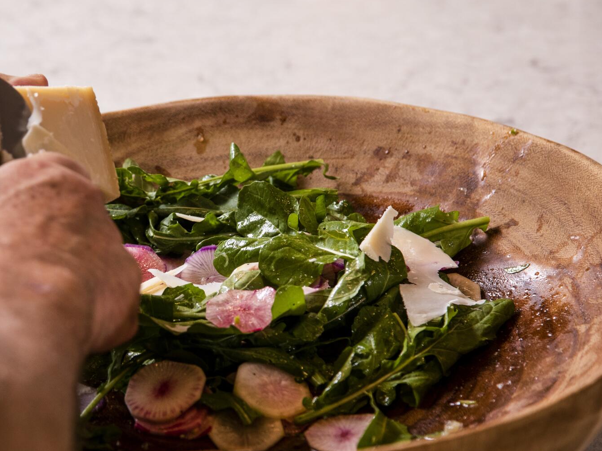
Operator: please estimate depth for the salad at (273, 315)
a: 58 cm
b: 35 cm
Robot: a
